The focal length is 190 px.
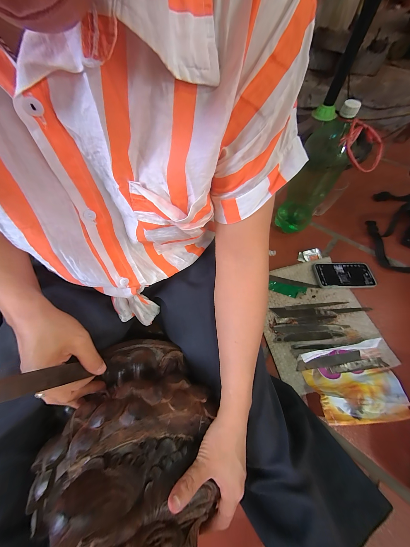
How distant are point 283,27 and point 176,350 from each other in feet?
1.223

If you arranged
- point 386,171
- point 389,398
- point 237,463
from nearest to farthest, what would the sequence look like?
point 237,463 < point 389,398 < point 386,171

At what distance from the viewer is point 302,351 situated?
0.456 metres

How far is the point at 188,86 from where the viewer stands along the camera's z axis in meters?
0.142

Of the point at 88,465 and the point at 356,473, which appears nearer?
the point at 88,465

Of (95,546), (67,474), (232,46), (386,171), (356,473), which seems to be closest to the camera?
(232,46)

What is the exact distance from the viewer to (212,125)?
151mm

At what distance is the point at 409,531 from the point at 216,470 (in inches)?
15.72

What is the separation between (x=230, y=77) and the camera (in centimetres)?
13.2

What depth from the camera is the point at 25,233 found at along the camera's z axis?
0.171 meters

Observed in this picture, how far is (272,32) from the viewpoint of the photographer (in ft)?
0.414

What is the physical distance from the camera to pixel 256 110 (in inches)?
5.90

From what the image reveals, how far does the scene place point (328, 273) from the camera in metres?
0.546

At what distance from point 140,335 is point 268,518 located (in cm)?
32.8

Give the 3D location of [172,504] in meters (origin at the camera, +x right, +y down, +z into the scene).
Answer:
(-0.035, 0.246, 0.200)

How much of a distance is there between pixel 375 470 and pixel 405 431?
100 mm

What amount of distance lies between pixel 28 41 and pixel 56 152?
6.3cm

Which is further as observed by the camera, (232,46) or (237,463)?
(237,463)

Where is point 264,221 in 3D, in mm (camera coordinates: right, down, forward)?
(71, -62, 225)

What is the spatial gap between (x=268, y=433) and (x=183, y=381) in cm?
15.0

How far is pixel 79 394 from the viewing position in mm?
236

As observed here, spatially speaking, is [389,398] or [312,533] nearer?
[312,533]

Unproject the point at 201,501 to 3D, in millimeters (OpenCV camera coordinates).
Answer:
(-4, 272, 225)
